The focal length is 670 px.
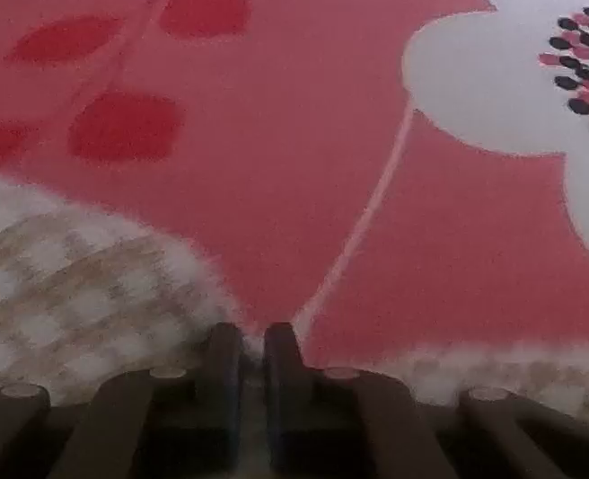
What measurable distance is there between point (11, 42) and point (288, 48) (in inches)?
5.39

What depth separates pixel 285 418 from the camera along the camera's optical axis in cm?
8.9

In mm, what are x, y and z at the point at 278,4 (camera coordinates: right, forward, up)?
(-7, 312, 113)

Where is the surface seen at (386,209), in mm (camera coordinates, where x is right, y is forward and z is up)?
(31, 225, 10)

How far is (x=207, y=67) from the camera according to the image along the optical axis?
0.28 meters

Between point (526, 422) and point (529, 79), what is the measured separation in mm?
223

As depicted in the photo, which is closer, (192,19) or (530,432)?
(530,432)

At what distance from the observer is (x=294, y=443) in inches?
3.41

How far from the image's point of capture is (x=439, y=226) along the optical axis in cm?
21.9

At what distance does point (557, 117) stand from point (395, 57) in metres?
0.07

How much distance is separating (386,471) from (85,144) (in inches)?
8.21

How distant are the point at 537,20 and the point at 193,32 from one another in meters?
0.17

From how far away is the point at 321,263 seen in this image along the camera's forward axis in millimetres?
209

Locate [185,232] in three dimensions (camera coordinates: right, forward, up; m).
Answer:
(-0.036, 0.219, 0.002)

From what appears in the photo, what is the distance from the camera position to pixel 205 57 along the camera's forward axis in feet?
0.94

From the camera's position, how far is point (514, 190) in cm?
22.9

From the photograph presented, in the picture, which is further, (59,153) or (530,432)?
(59,153)

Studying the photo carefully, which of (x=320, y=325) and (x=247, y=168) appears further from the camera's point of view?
(x=247, y=168)

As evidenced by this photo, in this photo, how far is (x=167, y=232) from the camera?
8.61 inches

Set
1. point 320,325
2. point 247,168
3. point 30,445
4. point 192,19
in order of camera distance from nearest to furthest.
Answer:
point 30,445 < point 320,325 < point 247,168 < point 192,19

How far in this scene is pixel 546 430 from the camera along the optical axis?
8.0cm

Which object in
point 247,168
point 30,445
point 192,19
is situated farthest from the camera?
point 192,19

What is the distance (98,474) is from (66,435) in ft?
0.05
